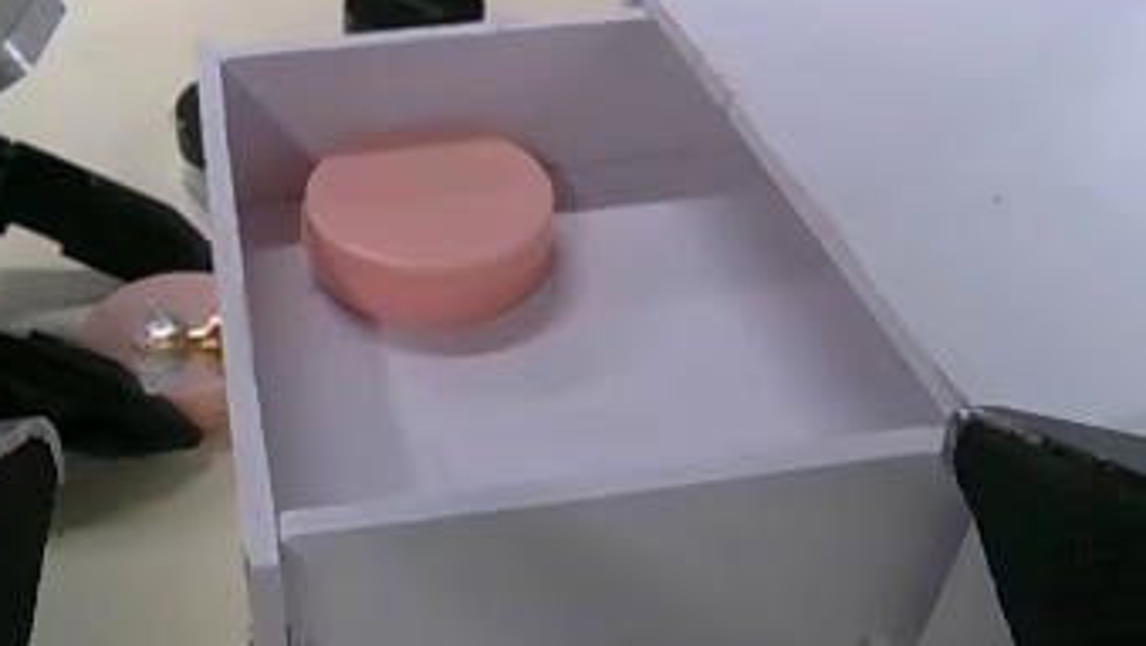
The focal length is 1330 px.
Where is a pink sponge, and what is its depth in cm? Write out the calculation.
Position in the image: (434, 228)
Opposite edges: (308, 257), (552, 216)
Size in the image = √((552 - 308)² + (257 - 216)²) = 247 px
Actual size ≈ 5.0 cm
Distance = focal length × actual size / size in the image = 1330 × 5.0 / 247 = 26.9 cm
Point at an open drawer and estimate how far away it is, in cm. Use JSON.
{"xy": [576, 424], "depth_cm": 24.8}
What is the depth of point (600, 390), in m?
0.26
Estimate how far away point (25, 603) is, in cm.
9.5
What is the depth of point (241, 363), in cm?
19.7
